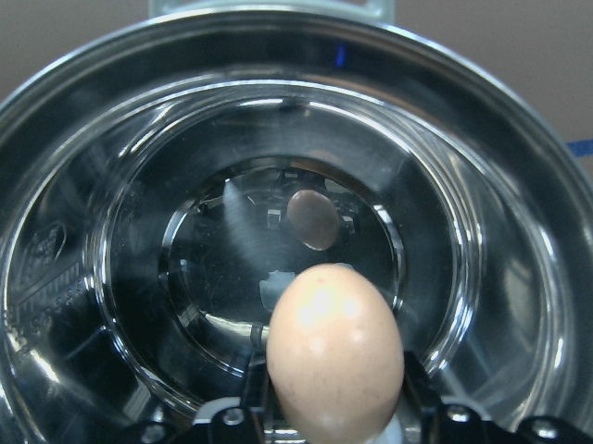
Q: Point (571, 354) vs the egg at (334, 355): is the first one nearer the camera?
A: No.
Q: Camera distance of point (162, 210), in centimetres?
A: Around 22.4 centimetres.
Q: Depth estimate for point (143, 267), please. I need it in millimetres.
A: I'd say 230 millimetres.
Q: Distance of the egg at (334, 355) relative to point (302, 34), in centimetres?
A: That's roughly 9.3 centimetres.
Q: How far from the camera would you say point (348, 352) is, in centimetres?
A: Its depth is about 12.4 centimetres.
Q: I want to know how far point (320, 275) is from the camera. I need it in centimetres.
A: About 14.2 centimetres from the camera.
